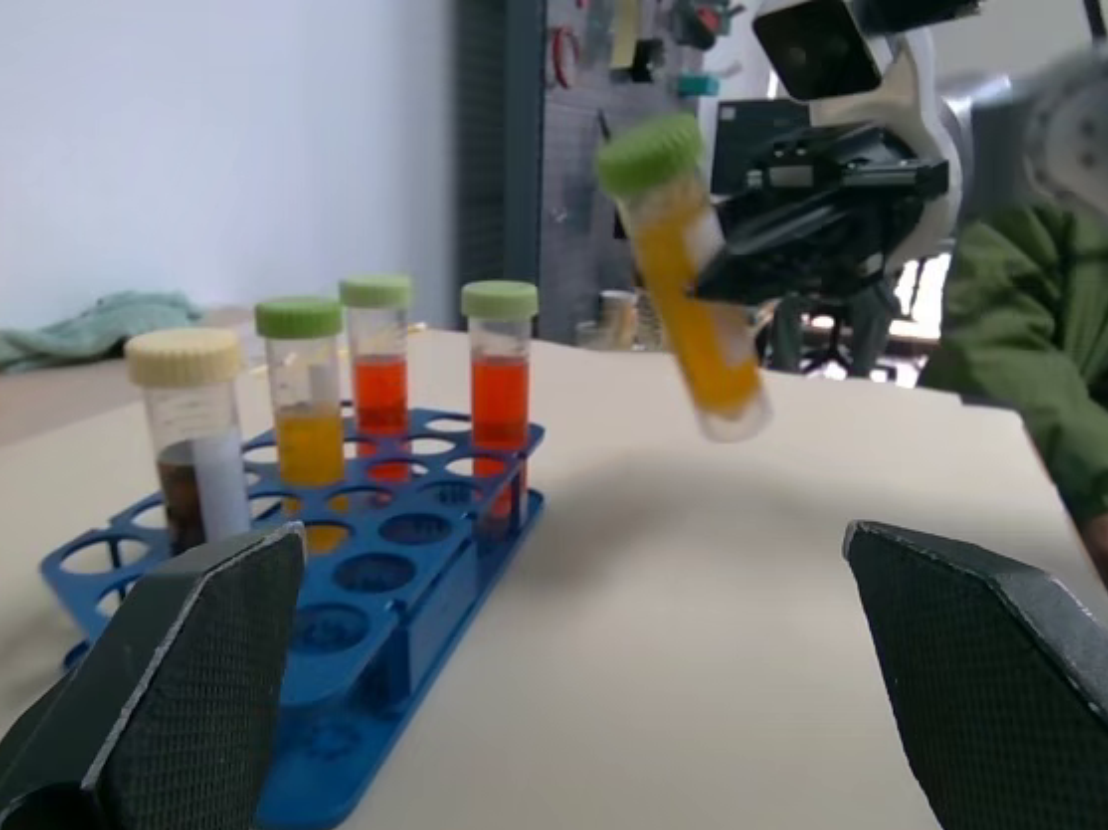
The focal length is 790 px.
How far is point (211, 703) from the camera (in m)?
0.07
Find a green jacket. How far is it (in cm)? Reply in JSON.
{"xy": [1041, 329], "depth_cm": 85.2}
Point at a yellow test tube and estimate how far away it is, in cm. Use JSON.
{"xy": [647, 168], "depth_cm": 27.8}
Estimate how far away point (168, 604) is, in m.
0.07
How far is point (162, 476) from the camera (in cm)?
25.0
